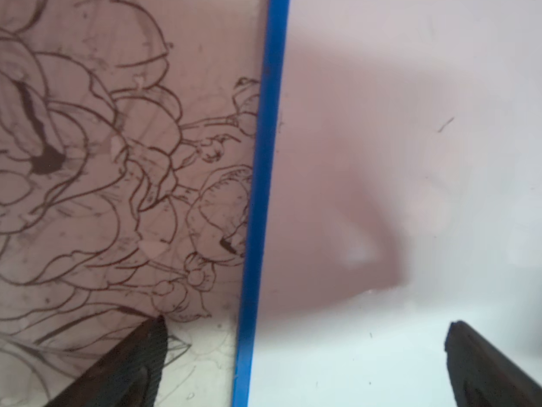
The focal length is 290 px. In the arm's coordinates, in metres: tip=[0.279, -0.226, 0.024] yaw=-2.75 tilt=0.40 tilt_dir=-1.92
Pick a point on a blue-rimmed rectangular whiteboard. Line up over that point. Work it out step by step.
Blue-rimmed rectangular whiteboard: at (495, 62)
Where the gripper would land: (298, 310)
Gap right in the picture ~ 0.074 m
Gap up in the picture ~ 0.084 m
Picture right, in the arm's axes = (cos(yaw), sin(yaw)) = (cos(-2.75), sin(-2.75)) = (-0.924, -0.382)
Picture up, in the arm's axes = (-sin(yaw), cos(yaw)) = (0.382, -0.924)
Move = gap right * picture right + gap up * picture up = 0.074 * (-0.924, -0.382) + 0.084 * (0.382, -0.924) = (-0.036, -0.106) m
Goal = tip + move = (0.279, -0.226) + (-0.036, -0.106) = (0.243, -0.332) m
Distance to move = sqrt((-0.036)**2 + (-0.106)**2) = 0.112 m
Lined up before moving (within 0.02 m)? 0.112 >= 0.02, so no
